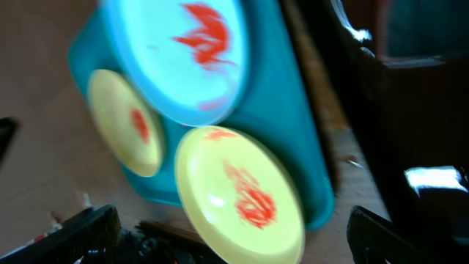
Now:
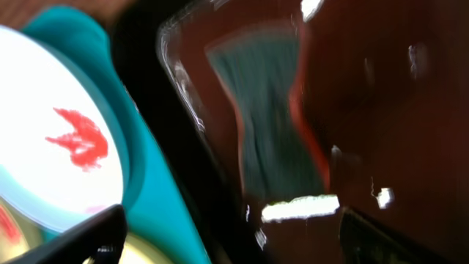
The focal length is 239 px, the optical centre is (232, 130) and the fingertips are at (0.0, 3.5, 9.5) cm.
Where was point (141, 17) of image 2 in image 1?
out of view
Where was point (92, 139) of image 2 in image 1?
[216, 33]
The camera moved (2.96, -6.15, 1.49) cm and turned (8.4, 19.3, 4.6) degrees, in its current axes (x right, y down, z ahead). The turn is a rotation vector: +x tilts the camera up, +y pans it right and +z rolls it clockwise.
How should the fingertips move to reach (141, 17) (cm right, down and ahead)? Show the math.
Match in image 1: out of view, so can't triangulate
Depth ≈ 12.6 cm
Right of the camera = (x - centre x) · depth / focal length = (141 - 232) · 12.6 / 239 = -4.8 cm
Down from the camera = (y - centre y) · depth / focal length = (17 - 130) · 12.6 / 239 = -6.0 cm
Offset = (right, down, depth) - fingertips = (-4.8, -6.0, 12.6) - (0.0, 3.5, 9.5) = (-4.8, -9.5, 3.1) cm
Between the fingers? no
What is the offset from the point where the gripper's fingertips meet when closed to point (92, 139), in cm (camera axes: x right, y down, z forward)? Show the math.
Match in image 1: (216, 33)
Lens distortion: small
Corrected for the turn = (216, 33) rotated by (-8.4, -19.3, -4.6) degrees = (126, 70)
Parallax in y = 70 - 139 = -69 px
Pixels from centre = 70 - 130 = -60 px
Depth = (focal length · move down - pixels from centre · move ahead) / parallax = (239 · (-6.15) - (-60) · 1.49) / (-69) = (-1469.85 - (-89.4)) / (-69) = -1380.45 / (-69) = 20.0 cm
Right of the camera = (x - centre x) · depth / focal length = (92 - 232) · 20.0 / 239 = -11.7 cm
Down from the camera = (y - centre y) · depth / focal length = (139 - 130) · 20.0 / 239 = 0.8 cm
Offset = (right, down, depth) - fingertips = (-11.7, 0.8, 20.0) - (0.0, 3.5, 9.5) = (-11.7, -2.7, 10.5) cm
Between the fingers? no
